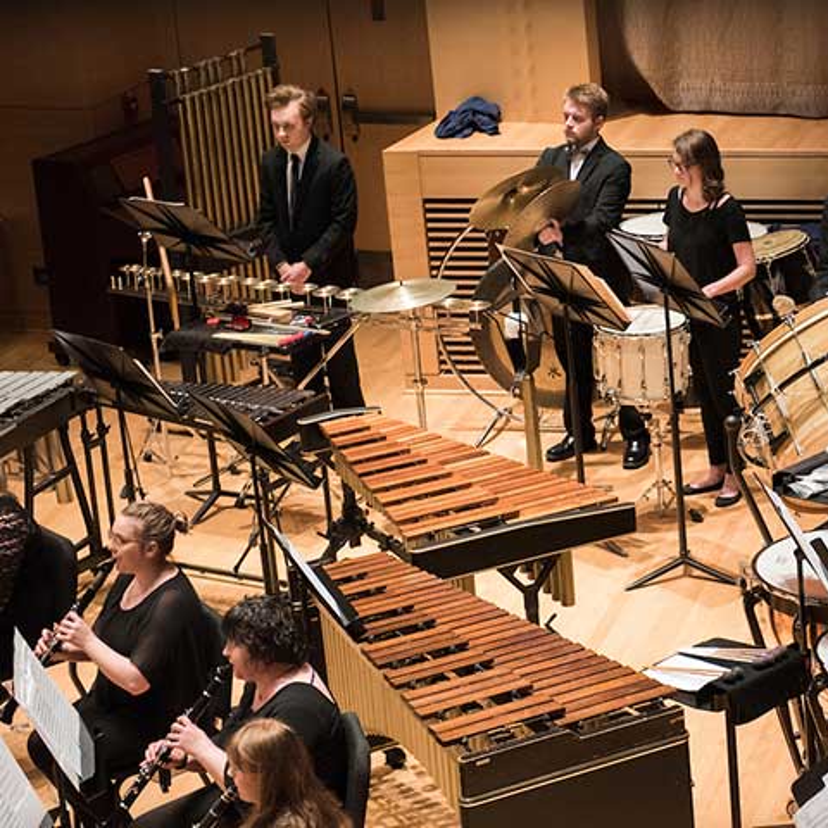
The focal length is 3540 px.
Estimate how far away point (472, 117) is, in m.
15.373
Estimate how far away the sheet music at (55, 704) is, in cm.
781.4
